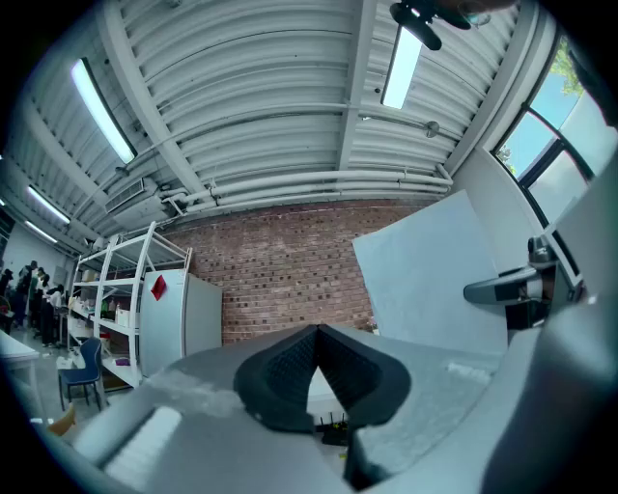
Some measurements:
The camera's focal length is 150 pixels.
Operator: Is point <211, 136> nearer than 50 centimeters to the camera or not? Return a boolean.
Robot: False
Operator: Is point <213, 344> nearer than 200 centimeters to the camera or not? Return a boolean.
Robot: True
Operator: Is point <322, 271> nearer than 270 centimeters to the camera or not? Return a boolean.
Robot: True
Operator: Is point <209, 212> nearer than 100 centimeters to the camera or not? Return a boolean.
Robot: False
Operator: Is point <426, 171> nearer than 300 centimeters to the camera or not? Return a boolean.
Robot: True
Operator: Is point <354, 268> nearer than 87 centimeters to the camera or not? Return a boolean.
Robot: False
